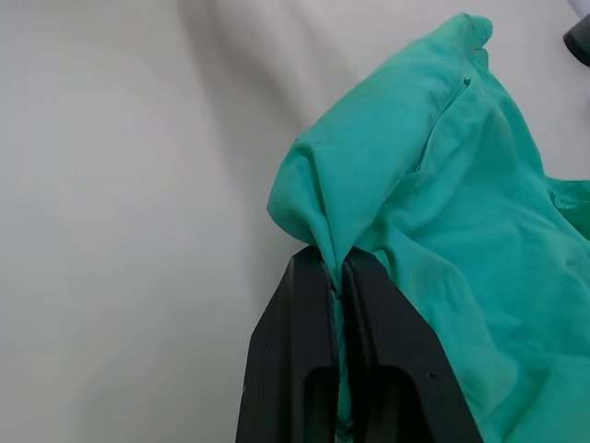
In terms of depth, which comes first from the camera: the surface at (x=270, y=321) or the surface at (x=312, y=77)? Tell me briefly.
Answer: That would be the surface at (x=270, y=321).
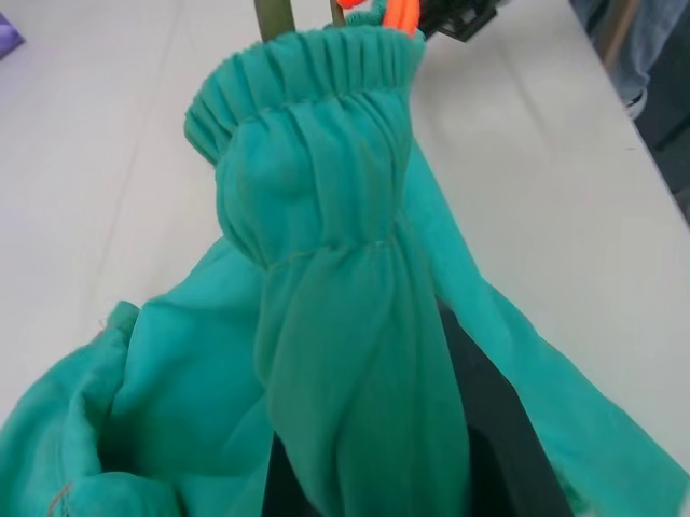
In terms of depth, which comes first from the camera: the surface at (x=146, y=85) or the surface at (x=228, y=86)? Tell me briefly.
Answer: That would be the surface at (x=228, y=86).
